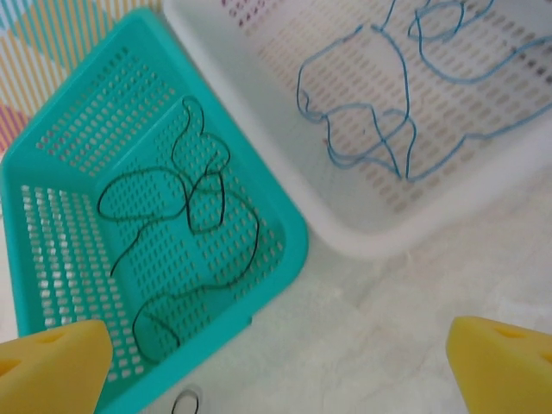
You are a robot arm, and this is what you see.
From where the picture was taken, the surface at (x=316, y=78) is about 346 millimeters away.
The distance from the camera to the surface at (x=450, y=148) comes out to 268 millimeters.
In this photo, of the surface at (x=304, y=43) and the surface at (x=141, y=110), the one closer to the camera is the surface at (x=304, y=43).
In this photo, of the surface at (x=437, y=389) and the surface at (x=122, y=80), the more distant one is the surface at (x=122, y=80).
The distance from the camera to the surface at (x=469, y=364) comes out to 84 millimeters.
